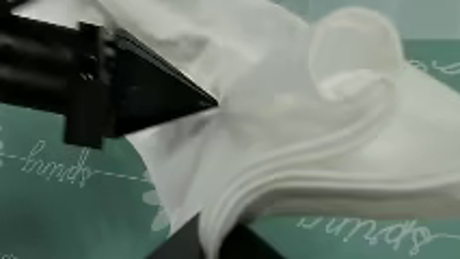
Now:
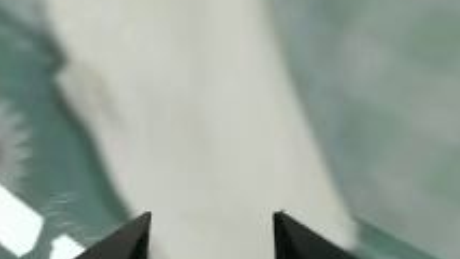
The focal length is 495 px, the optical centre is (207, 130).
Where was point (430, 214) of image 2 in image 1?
out of view
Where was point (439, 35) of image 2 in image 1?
out of view
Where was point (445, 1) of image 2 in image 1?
out of view
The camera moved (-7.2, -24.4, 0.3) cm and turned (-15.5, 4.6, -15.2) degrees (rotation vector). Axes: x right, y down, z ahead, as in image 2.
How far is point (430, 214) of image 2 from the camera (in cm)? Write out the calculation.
In image 1: out of view, so can't triangulate
Depth ≈ 34.9 cm
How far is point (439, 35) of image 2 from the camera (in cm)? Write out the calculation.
In image 1: out of view, so can't triangulate
Depth ≈ 32.6 cm
